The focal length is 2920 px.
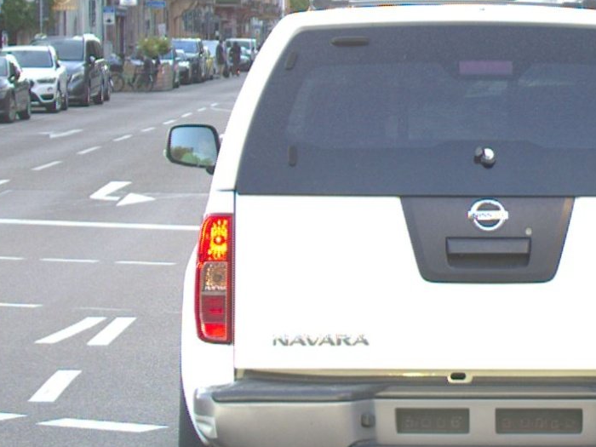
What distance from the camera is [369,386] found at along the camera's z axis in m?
8.35

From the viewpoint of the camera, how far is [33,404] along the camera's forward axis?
13.8 metres

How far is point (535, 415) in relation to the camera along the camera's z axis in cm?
829

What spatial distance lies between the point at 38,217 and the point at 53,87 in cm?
3702

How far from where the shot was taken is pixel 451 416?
8.31 meters

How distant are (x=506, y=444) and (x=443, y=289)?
493 mm

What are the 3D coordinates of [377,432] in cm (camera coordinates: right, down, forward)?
(23, 59, 827)

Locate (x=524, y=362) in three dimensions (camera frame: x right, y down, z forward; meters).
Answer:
(0.65, 0.39, 8.29)

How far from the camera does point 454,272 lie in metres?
8.28

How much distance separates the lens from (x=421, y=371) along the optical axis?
327 inches

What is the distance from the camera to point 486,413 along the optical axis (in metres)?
8.37

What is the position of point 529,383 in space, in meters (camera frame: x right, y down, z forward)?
(0.66, 0.45, 8.30)

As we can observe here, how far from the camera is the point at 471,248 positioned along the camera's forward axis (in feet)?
27.2

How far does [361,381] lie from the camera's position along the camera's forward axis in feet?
27.2
